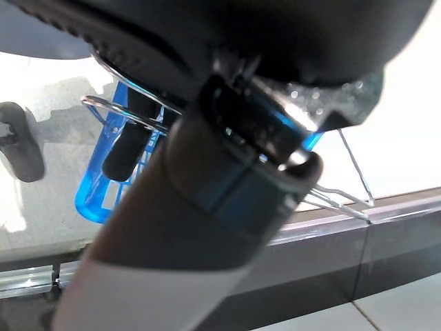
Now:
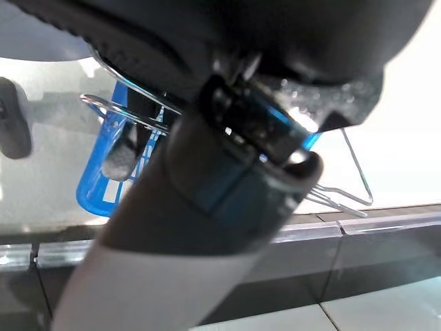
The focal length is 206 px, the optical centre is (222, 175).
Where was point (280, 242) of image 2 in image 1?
[302, 239]
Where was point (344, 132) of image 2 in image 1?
hidden
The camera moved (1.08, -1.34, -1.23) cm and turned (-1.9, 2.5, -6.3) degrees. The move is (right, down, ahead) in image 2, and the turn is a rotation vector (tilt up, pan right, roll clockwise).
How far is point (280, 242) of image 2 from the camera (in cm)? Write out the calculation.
Match in image 1: (302, 239)
Lens distortion: small
Without the rotation = (302, 239) rotated by (1.9, -2.5, 6.3) degrees = (284, 238)
Parallax in x = 284 - 280 = 4 px, too small to triangulate
Depth: about 57.2 cm
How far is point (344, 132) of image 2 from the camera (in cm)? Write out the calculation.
Match in image 1: hidden, so can't triangulate
Depth: about 65.6 cm
